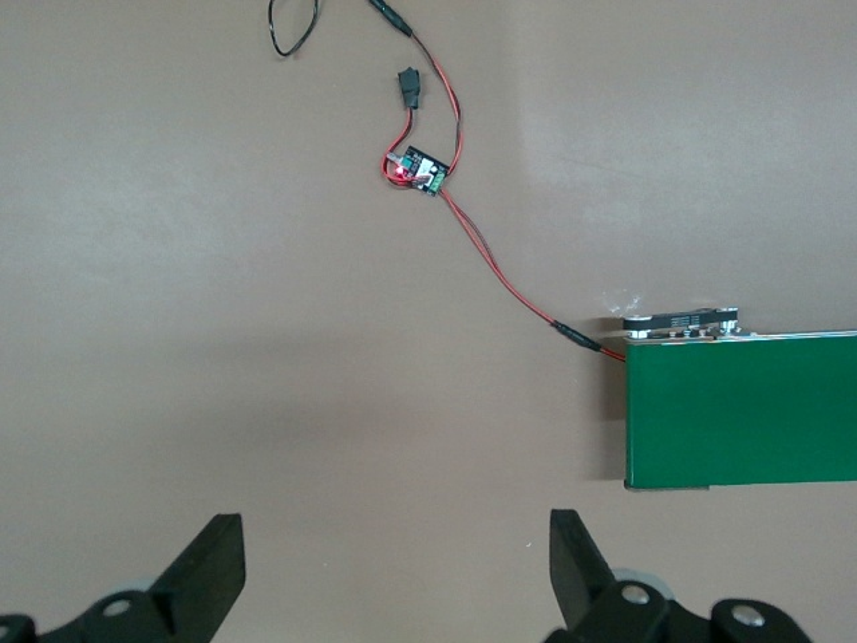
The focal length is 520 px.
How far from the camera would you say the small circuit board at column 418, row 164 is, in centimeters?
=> Maybe 54.4 centimeters.
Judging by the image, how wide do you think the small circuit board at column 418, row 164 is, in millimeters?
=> About 34 millimeters.
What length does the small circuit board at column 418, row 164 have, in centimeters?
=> It comes to about 4.9 centimeters.
